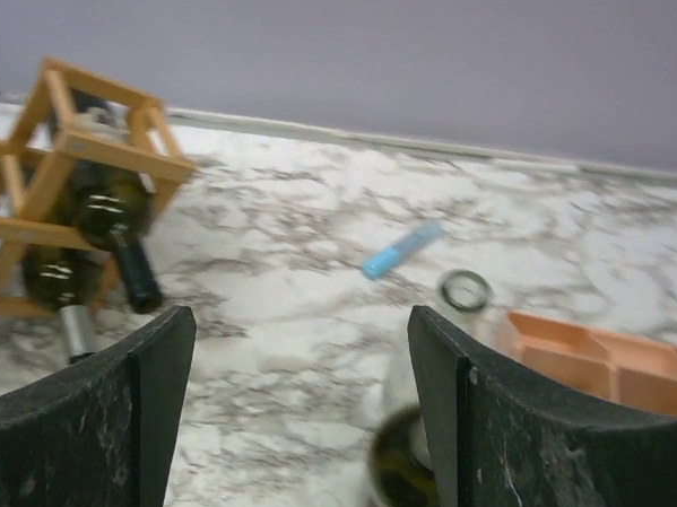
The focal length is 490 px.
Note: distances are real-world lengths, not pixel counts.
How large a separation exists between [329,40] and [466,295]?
47.9 centimetres

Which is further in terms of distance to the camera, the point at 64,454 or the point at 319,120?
the point at 319,120

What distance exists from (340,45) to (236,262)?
314mm

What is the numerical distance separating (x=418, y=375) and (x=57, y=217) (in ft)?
1.411

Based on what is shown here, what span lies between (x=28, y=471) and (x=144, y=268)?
0.365 m

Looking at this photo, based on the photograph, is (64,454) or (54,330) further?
(54,330)

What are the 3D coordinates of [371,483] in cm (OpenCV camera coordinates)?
(2.0, 14.1, 29.9)

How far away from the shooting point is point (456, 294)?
0.279 meters

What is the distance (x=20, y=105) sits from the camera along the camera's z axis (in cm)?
78.9

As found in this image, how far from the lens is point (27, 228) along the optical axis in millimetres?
423

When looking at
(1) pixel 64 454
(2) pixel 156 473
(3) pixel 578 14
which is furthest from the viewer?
(3) pixel 578 14

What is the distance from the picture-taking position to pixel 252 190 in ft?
2.212

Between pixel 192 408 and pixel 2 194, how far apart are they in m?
0.297

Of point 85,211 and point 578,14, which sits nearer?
point 85,211

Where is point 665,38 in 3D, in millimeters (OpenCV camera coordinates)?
(369, -243, 564)

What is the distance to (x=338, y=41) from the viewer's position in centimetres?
63.7

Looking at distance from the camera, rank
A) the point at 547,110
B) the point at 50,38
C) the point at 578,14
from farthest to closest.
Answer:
the point at 50,38 → the point at 547,110 → the point at 578,14

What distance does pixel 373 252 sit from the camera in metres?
0.612

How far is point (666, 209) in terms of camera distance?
65.8 centimetres

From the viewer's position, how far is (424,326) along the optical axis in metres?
0.128

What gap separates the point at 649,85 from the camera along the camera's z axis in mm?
610

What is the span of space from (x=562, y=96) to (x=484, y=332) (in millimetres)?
332

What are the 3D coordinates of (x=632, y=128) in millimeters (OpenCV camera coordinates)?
(390, -167, 661)
